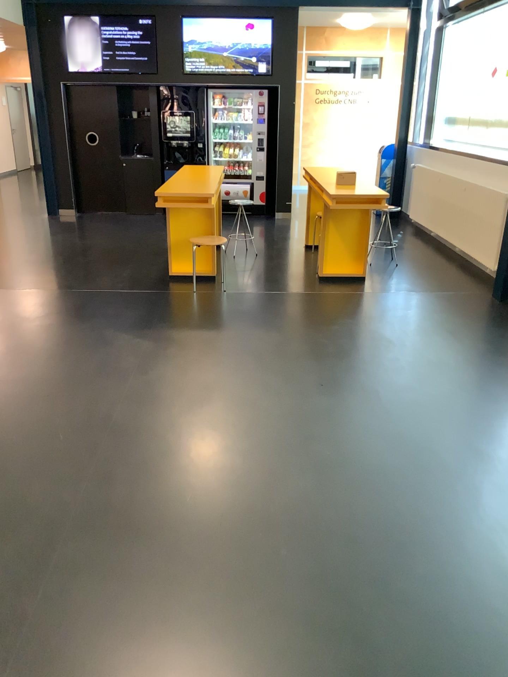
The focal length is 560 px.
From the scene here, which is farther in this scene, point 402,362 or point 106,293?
point 106,293

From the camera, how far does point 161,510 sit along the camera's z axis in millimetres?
2348

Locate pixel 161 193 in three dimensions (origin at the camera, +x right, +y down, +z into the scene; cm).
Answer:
(-80, -121, 493)

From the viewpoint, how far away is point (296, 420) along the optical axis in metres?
3.05

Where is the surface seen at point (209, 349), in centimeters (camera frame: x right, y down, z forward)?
(-31, 13, 393)

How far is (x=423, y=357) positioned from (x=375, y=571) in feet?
6.75

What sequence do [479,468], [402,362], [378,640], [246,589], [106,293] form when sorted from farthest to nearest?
1. [106,293]
2. [402,362]
3. [479,468]
4. [246,589]
5. [378,640]

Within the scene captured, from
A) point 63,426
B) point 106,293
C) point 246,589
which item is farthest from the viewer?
point 106,293

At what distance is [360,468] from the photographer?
263 centimetres

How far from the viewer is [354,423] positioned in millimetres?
3016

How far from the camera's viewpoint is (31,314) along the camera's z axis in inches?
176

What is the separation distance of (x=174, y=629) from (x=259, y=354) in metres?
2.22

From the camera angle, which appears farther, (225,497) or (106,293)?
(106,293)

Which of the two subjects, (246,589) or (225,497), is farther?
(225,497)

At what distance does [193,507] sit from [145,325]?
2173 mm

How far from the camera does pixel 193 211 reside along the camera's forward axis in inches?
193

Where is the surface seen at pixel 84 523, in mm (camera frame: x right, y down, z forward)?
(-676, 774, 2260)

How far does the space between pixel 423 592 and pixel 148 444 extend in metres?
1.44

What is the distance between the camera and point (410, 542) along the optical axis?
86.1 inches

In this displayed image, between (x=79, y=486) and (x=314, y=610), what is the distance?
1.16 metres

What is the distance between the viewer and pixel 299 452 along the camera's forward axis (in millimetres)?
2762

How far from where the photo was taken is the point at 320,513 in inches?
92.0

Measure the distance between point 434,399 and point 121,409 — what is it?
1.79 meters
